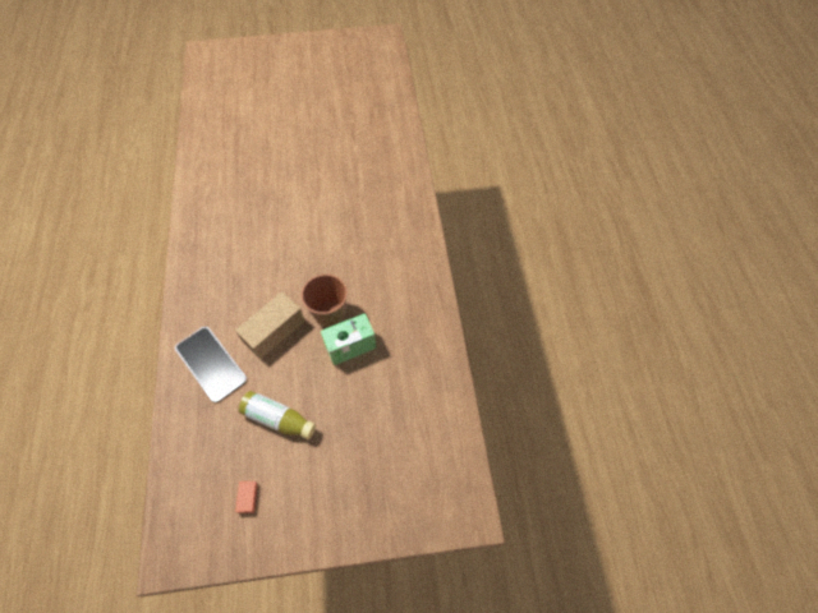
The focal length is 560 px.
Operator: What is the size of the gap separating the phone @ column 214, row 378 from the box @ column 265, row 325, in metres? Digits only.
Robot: 0.035
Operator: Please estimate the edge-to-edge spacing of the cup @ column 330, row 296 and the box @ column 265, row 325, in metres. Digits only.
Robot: 0.012
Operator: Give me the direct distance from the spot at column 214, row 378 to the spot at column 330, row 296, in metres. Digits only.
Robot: 0.275
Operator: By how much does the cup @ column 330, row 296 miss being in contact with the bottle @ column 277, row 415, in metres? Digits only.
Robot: 0.176
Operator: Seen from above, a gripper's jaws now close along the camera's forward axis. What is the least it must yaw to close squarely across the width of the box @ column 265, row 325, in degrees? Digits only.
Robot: 47
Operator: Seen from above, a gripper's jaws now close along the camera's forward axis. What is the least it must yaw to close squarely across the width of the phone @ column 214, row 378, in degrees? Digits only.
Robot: 49
